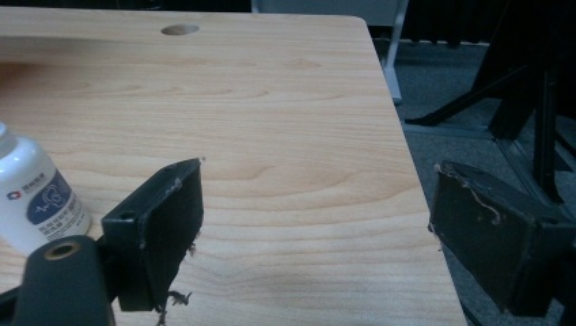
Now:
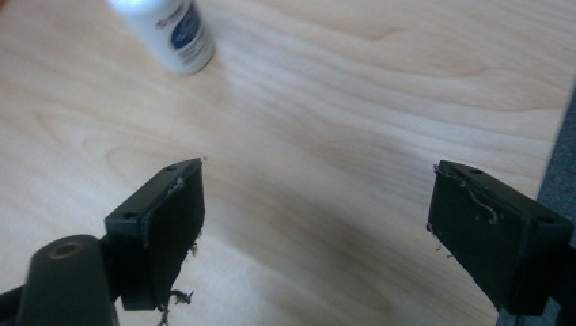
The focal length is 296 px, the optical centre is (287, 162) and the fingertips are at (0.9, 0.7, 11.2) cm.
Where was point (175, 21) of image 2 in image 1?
[32, 192]
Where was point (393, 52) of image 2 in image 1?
[270, 183]
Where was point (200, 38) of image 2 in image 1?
[68, 211]
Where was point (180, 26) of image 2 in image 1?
[39, 197]
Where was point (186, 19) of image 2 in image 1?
[48, 190]
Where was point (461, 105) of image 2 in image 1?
[342, 205]
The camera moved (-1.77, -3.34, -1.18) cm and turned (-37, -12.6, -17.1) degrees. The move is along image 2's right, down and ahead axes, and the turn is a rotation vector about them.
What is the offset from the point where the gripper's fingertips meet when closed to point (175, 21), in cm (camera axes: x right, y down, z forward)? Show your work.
In image 1: (32, 192)
Lens distortion: small
Without the rotation = (32, 192) rotated by (37, 12.6, 17.1) degrees = (118, -83)
Disparity in y = -83 − 21 = -104 px
Pixels from centre = -83 − 162 = -245 px
Depth = (focal length × move down − pixels from centre × move ahead) ÷ disparity = (296 × (-3.34) − (-245) × (-1.18)) ÷ (-104) = (-988.64 − 289.1) ÷ (-104) = -1277.74 ÷ (-104) = 12.3 cm
Right of the camera = (x − centre x) × depth ÷ focal length = (175 − 287) × 12.3 ÷ 296 = -4.7 cm
Down from the camera = (y − centre y) × depth ÷ focal length = (21 − 162) × 12.3 ÷ 296 = -5.9 cm
From the fingertips = (right, down, depth) − fingertips = (-4.7, -5.9, 12.3) − (0.9, 0.7, 11.2) = (-5.6, -6.6, 1.1) cm
Would closing now pinch that exact spot? no
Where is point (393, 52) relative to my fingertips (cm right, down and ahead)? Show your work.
In image 1: (270, 183)
Lens distortion: small
Without the rotation = (270, 183) rotated by (37, 12.6, 17.1) degrees = (367, -25)
Disparity in y = -25 − 52 = -77 px
Pixels from centre = -25 − 162 = -187 px
Depth = (focal length × move down − pixels from centre × move ahead) ÷ disparity = (296 × (-3.34) − (-187) × (-1.18)) ÷ (-77) = (-988.64 − 220.66) ÷ (-77) = -1209.3 ÷ (-77) = 15.7 cm
Right of the camera = (x − centre x) × depth ÷ focal length = (393 − 287) × 15.7 ÷ 296 = 5.6 cm
Down from the camera = (y − centre y) × depth ÷ focal length = (52 − 162) × 15.7 ÷ 296 = -5.8 cm
From the fingertips = (right, down, depth) − fingertips = (5.6, -5.8, 15.7) − (0.9, 0.7, 11.2) = (4.7, -6.5, 4.5) cm
Would closing now pinch that exact spot? no
